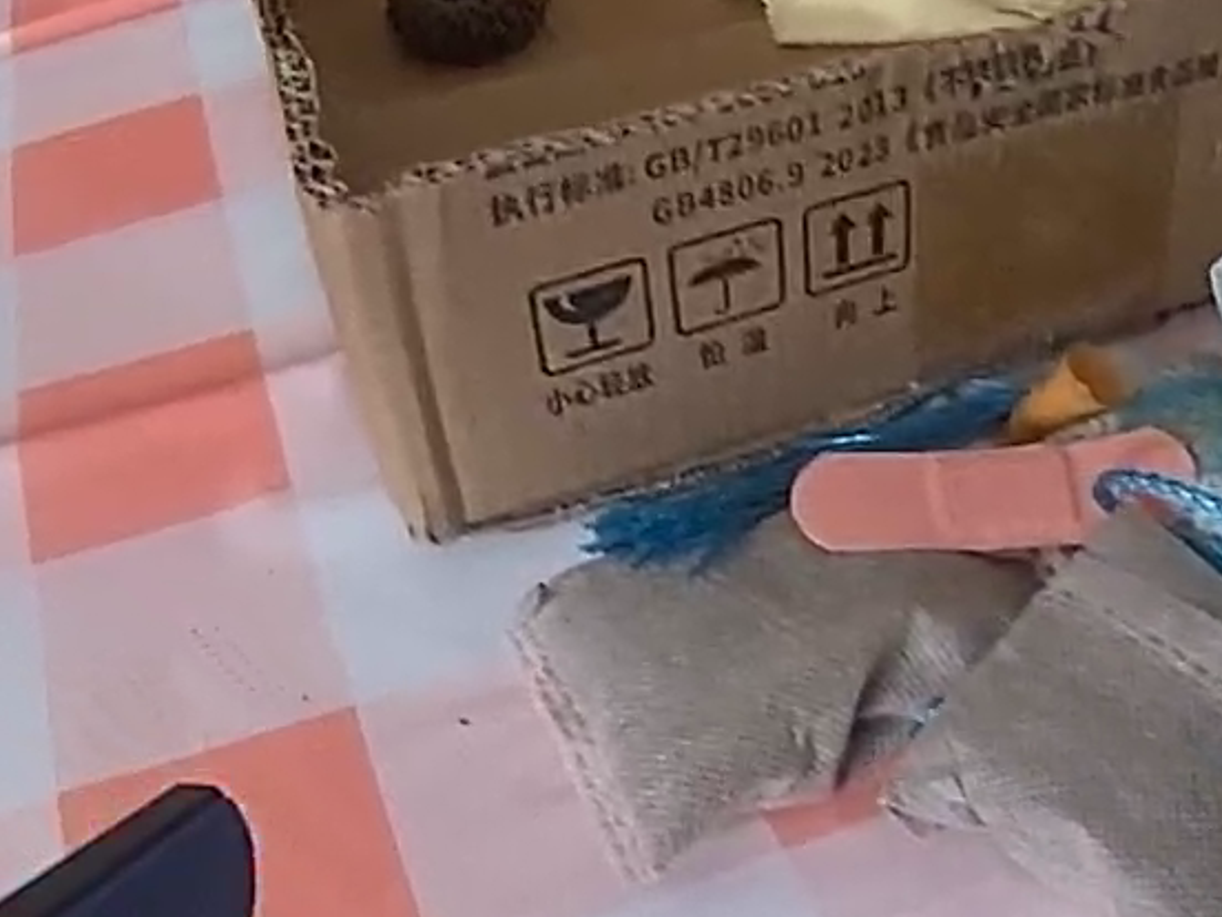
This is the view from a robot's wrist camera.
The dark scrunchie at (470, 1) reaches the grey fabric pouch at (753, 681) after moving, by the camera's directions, 0.072 m right, 0.142 m down and 0.144 m back.
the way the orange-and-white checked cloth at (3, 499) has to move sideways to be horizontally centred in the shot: right.
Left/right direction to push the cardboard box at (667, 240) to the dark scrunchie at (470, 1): left.
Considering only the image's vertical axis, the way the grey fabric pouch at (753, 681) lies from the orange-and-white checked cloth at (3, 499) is down.
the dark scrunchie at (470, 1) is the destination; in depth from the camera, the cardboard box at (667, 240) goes farther
